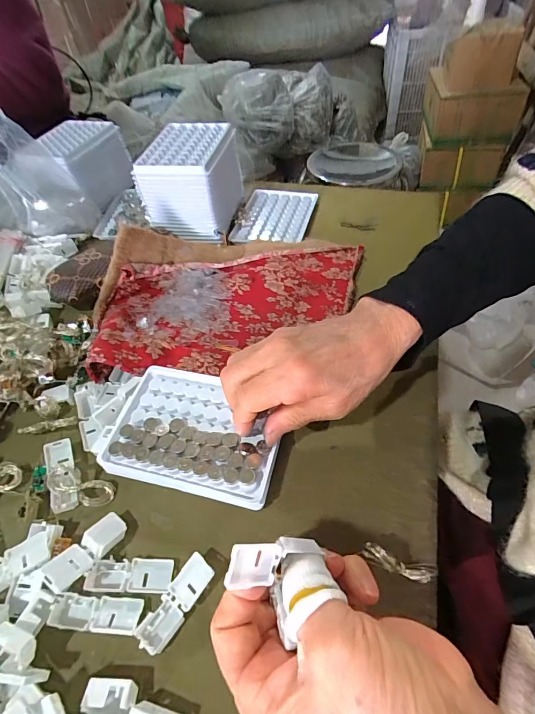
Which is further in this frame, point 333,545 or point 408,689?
point 333,545

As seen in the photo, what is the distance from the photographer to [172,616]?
23.5 centimetres

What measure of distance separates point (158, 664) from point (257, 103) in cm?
161.2

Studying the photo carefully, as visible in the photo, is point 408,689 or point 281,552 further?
point 281,552

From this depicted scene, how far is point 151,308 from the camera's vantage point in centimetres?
40.9

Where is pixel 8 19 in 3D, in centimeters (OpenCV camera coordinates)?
(-50.8, -66.3, 73.9)

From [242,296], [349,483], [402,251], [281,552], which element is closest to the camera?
[281,552]

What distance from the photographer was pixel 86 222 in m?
0.514

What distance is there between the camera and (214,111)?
1.493 metres

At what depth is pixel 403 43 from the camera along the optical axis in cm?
217.5

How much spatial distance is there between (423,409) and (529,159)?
21.7cm

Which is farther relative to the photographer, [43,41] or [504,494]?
[43,41]

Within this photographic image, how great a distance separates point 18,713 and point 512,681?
0.935 feet

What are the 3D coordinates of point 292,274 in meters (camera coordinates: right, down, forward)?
(0.028, -0.091, 0.421)

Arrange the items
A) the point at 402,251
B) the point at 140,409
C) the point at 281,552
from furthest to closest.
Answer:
the point at 402,251, the point at 140,409, the point at 281,552

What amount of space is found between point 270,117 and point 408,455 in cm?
148.0

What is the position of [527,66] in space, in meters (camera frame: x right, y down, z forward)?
(1.168, -1.303, 1.717)

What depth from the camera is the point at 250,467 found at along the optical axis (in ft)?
0.891

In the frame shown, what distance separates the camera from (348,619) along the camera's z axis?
151mm

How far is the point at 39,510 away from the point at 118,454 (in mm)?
71

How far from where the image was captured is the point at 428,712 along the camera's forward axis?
5.24 inches

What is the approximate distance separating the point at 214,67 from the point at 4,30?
1006mm

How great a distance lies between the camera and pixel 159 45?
225.3 cm
